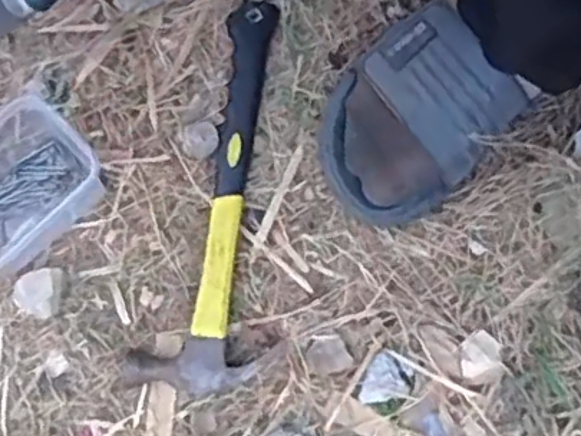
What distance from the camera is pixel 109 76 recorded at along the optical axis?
56.5 centimetres

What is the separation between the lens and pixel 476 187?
540 millimetres

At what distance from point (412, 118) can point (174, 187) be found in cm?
16.5

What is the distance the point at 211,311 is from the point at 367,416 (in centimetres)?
11.9

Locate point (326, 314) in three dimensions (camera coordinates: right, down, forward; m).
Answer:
(0.024, 0.063, 0.524)

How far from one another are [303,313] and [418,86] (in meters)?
0.164

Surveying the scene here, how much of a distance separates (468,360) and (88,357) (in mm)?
242

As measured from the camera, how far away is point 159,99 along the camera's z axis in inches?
22.23

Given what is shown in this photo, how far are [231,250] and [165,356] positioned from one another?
80mm

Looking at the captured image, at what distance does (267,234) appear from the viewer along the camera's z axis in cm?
53.9

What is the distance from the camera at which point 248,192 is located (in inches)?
21.38

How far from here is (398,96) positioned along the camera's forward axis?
1.719ft

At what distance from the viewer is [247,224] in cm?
54.0

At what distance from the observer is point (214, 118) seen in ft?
1.844

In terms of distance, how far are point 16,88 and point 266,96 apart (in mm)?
173

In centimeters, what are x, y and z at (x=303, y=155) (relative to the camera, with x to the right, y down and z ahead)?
(0.9, -4.3, 55.2)

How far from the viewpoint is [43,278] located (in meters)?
0.517

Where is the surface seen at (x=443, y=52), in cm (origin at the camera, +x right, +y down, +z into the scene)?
(9.8, -10.6, 51.0)
